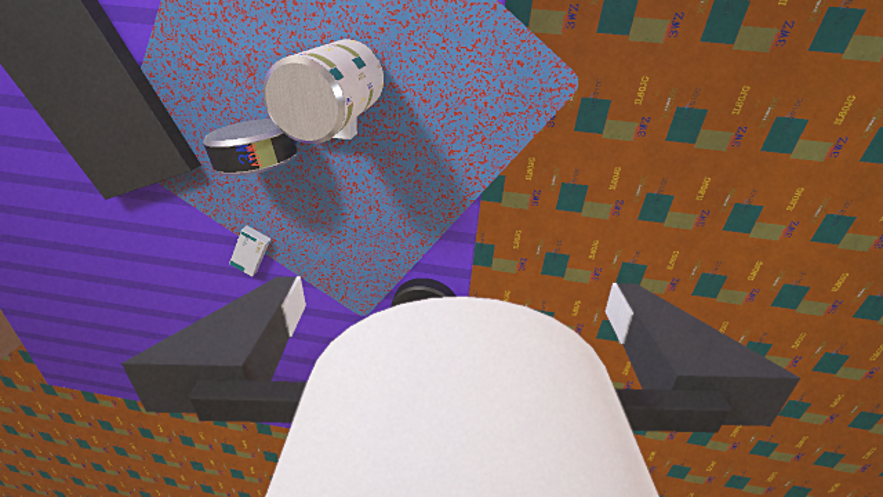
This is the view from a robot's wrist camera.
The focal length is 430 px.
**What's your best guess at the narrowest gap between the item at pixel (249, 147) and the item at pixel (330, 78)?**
0.043 m

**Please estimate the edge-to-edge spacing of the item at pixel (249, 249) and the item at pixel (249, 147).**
0.105 m

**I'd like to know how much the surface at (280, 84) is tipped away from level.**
0°

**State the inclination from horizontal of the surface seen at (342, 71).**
90°

